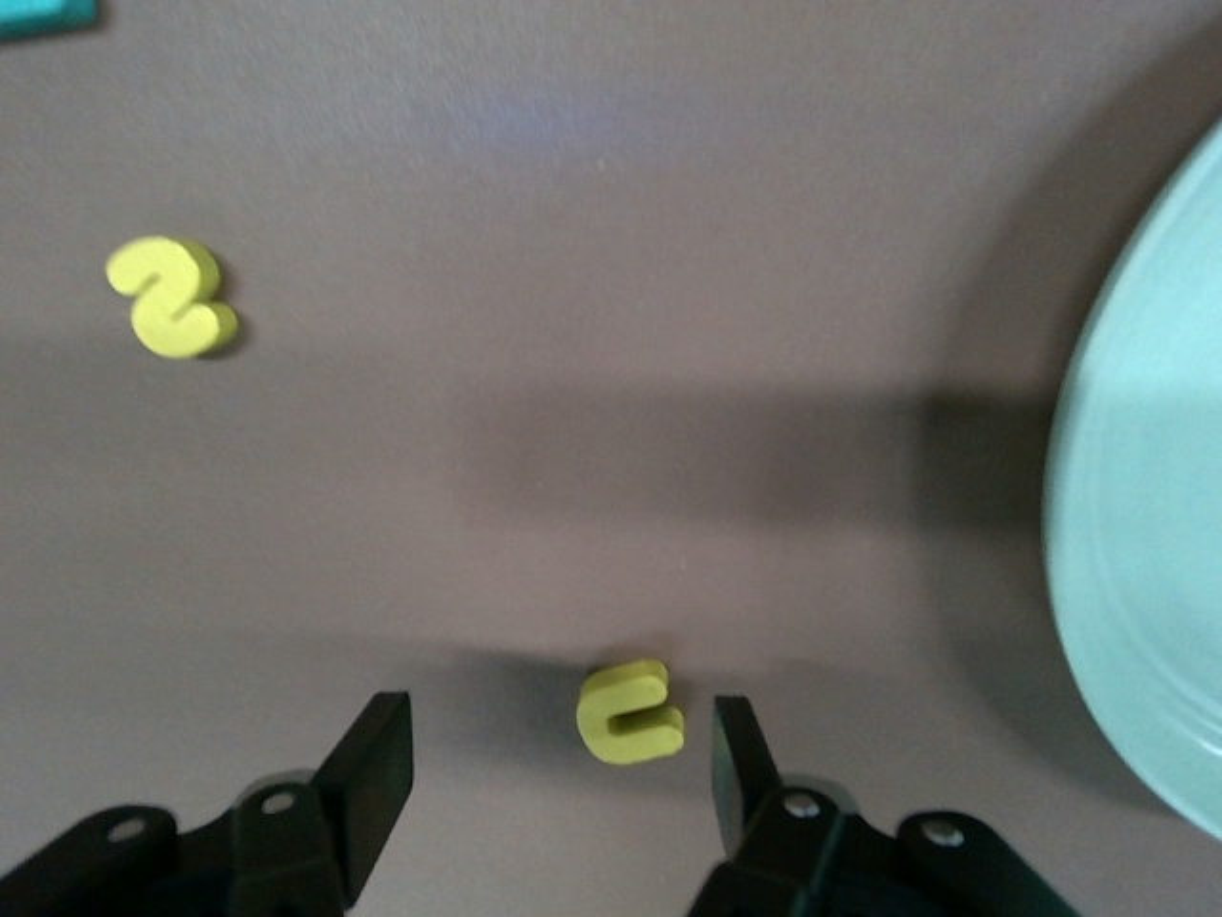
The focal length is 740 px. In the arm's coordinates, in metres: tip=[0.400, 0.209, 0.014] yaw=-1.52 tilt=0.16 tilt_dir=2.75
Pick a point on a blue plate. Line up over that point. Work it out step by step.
Blue plate: at (1135, 463)
Where the gripper would land: (575, 687)
Error right in the image ≈ 0.120 m
Error up in the image ≈ 0.059 m
Image right, in the arm's axes = (cos(yaw), sin(yaw)) = (cos(-1.52), sin(-1.52)) = (0.051, -0.999)
Image up, in the arm's axes = (-sin(yaw), cos(yaw)) = (0.999, 0.051)
Move = error right × image right + error up × image up = 0.120 × (0.051, -0.999) + 0.059 × (0.999, 0.051) = (0.065, -0.117) m
Target = tip + move = (0.400, 0.209) + (0.065, -0.117) = (0.465, 0.092) m
Length of the move = √(0.065² + (-0.117)²) = 0.134 m
Lined up to begin with (within 0.02 m)? 0.134 ≥ 0.02, so no
